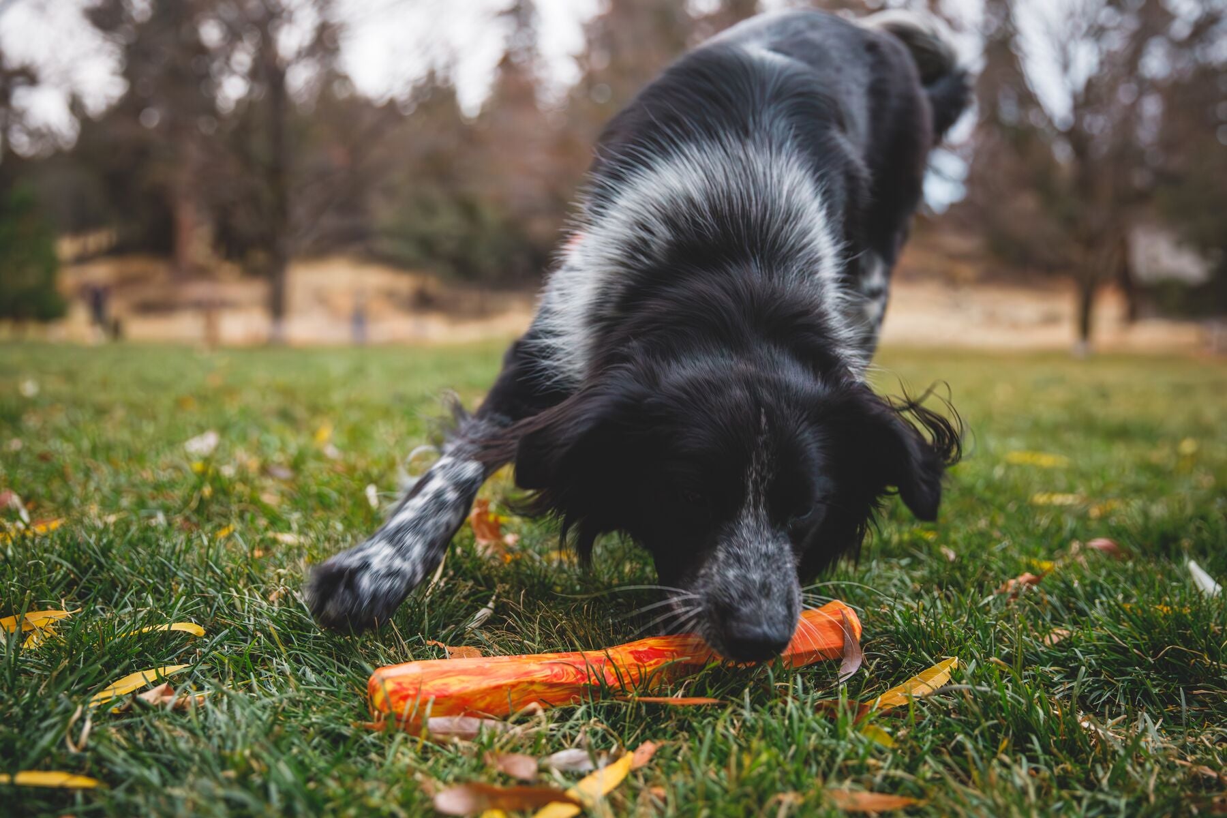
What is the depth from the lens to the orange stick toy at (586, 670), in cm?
62.3
